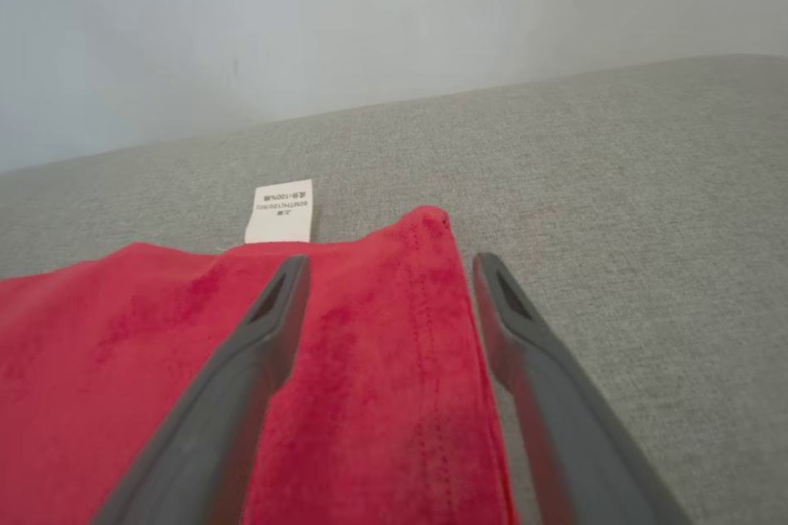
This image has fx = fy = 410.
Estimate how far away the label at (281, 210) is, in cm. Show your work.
Real size: about 2.8 cm
Endpoints: (251, 212), (312, 210)
Size in the image = sqrt((312 - 251)^2 + (212 - 210)^2) = 61 px
Distance = focal length * real size / size in the image = 410 * 2.8 / 61 = 18.8 cm
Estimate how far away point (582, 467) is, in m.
0.059
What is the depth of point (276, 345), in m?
0.085
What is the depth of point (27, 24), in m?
0.361
